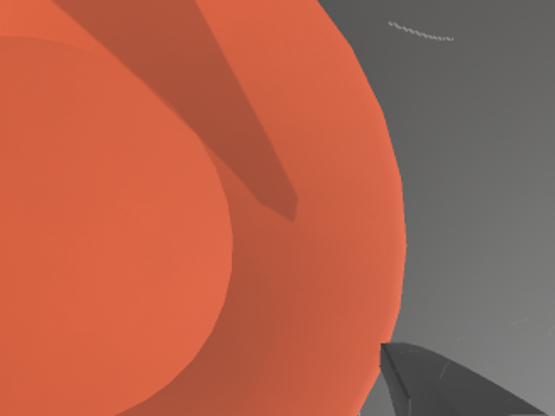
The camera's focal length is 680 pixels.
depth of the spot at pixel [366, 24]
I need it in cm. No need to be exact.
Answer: 16 cm
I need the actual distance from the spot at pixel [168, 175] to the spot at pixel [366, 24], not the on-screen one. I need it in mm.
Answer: 61 mm
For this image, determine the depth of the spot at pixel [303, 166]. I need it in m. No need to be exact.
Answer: 0.16 m
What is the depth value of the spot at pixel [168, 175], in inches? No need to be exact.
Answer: 7 in
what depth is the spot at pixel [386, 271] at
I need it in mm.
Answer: 168 mm
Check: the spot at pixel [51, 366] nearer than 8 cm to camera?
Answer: no
